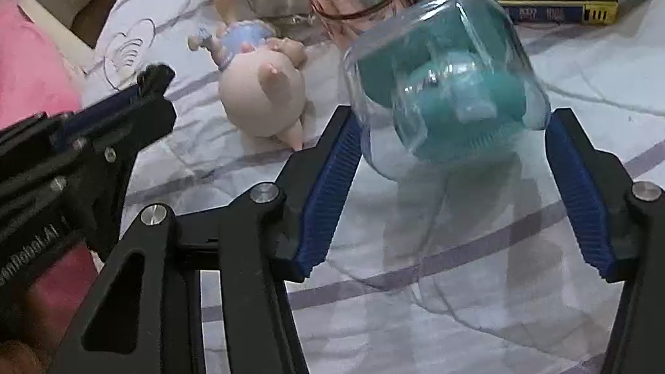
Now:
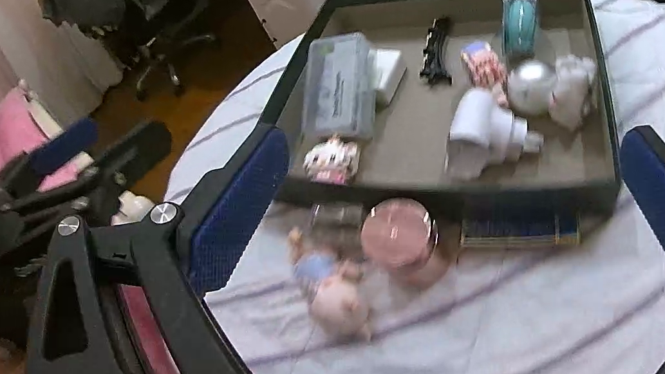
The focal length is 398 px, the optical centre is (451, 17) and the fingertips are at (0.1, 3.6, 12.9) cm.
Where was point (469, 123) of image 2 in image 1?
out of view
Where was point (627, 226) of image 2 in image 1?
out of view
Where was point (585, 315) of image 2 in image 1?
[631, 125]
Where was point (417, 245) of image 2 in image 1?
out of view
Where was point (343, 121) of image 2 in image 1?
out of view
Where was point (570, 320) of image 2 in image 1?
[613, 127]
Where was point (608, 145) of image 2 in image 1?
out of view
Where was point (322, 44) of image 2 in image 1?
out of view
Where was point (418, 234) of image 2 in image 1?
out of view
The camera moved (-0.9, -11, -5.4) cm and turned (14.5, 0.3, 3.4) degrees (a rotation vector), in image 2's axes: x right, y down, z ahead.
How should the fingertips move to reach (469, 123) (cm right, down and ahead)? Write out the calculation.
In image 1: out of view, so can't triangulate
Depth by eye ≈ 26.2 cm
Right of the camera ≈ 1.2 cm
Down from the camera ≈ 7.2 cm
From the fingertips = (right, down, depth) − fingertips = (1.2, 7.2, 26.2) − (0.1, 3.6, 12.9) = (1.1, 3.6, 13.3) cm
Would the fingertips close on that exact spot? no
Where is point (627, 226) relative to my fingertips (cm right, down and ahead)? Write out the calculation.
In image 1: out of view, so can't triangulate
Depth by eye ≈ 22.0 cm
Right of the camera ≈ 11.8 cm
Down from the camera ≈ 14.0 cm
From the fingertips = (right, down, depth) − fingertips = (11.8, 14.0, 22.0) − (0.1, 3.6, 12.9) = (11.7, 10.4, 9.1) cm
Would the fingertips close on that exact spot? no
